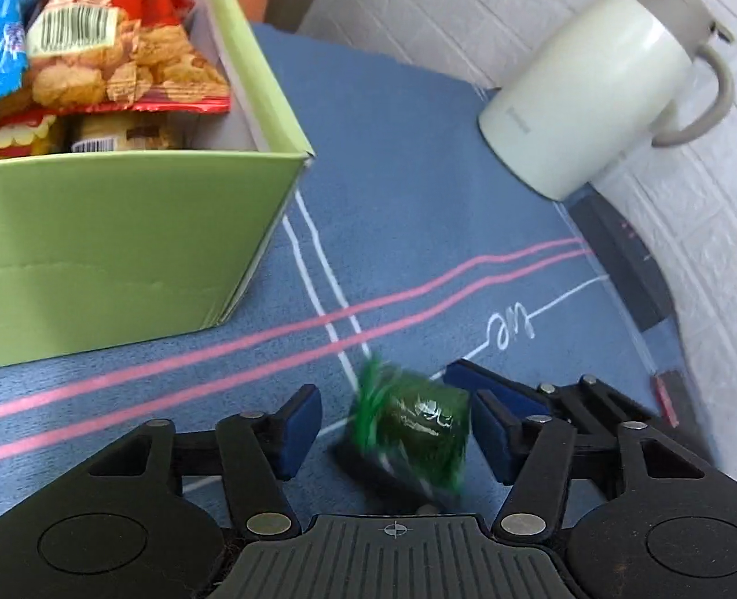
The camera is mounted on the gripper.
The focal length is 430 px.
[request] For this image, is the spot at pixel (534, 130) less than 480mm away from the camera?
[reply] yep
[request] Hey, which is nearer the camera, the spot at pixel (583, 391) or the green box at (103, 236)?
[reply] the green box at (103, 236)
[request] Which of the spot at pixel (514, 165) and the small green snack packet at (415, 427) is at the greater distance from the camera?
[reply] the spot at pixel (514, 165)
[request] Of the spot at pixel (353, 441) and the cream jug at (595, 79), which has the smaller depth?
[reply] the spot at pixel (353, 441)
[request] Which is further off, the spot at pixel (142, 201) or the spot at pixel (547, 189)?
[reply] the spot at pixel (547, 189)
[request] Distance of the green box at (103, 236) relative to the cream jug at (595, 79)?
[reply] 379mm
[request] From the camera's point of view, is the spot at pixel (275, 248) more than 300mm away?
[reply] nope
